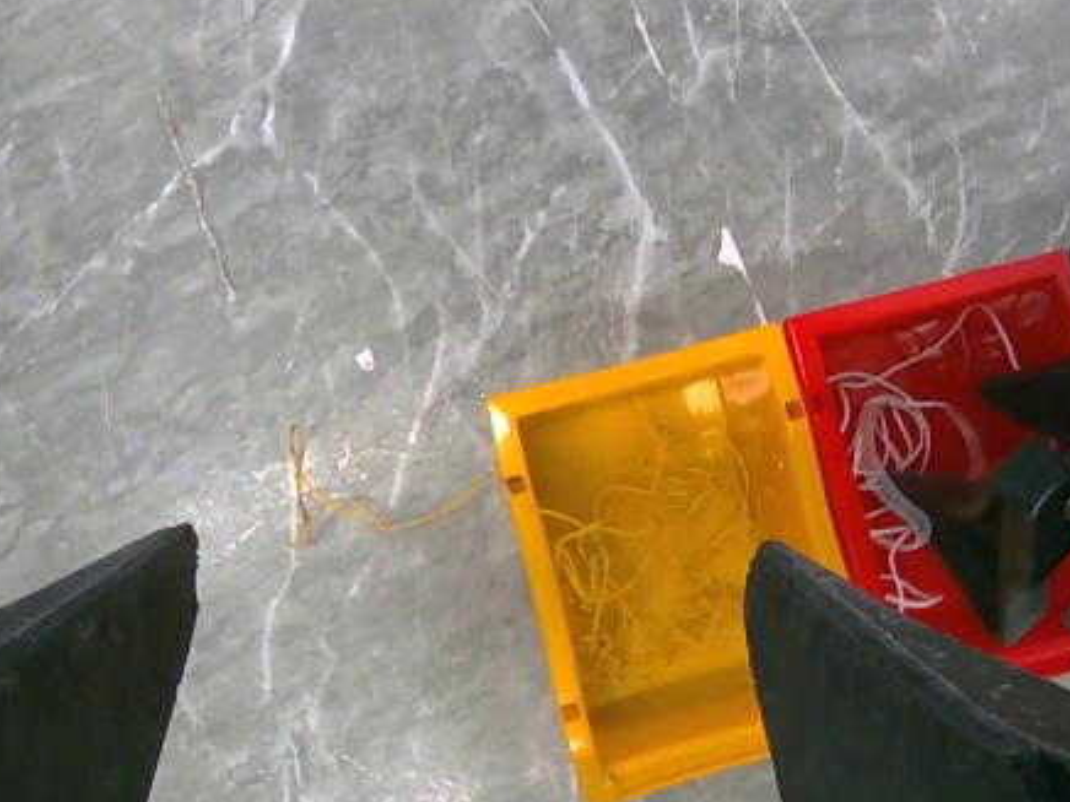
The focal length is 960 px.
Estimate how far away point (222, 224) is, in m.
0.441
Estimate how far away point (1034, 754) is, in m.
0.068
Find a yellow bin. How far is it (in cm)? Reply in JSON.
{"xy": [649, 469], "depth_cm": 44.3}
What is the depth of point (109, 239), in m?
0.439
